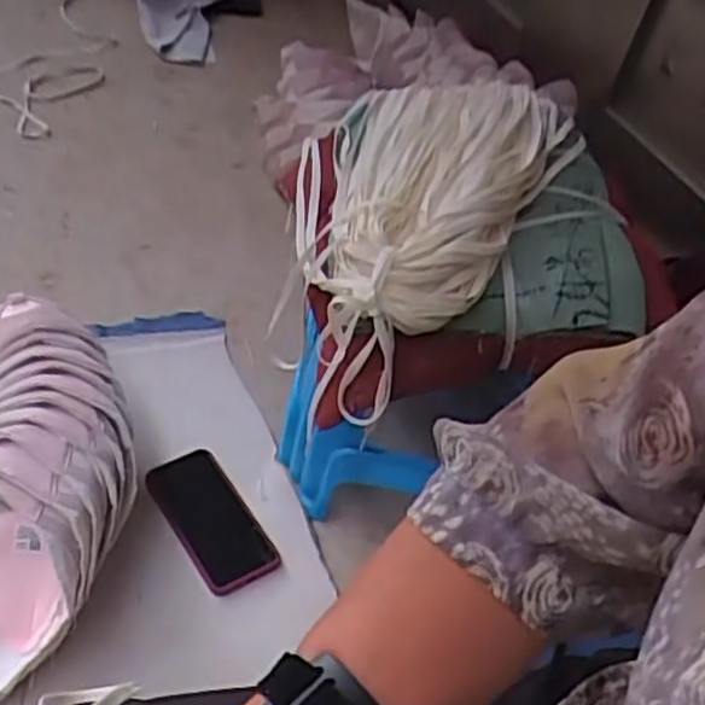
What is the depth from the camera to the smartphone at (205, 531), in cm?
90.9
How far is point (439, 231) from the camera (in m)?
0.73
